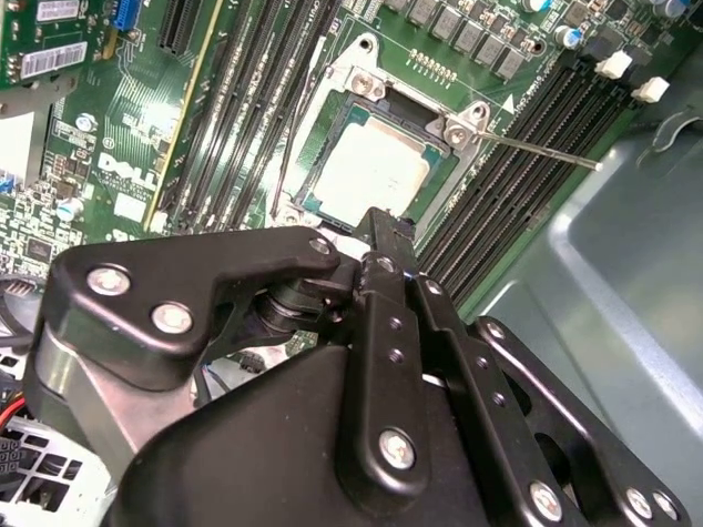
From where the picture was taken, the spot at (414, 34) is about 17.2 centimeters away.
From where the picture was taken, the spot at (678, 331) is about 14.4 centimeters away.
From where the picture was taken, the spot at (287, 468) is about 6.1 centimeters away.
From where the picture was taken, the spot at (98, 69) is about 17.6 centimeters away.
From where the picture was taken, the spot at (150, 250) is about 8.0 centimeters away.
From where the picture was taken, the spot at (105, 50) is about 16.2 centimeters away.
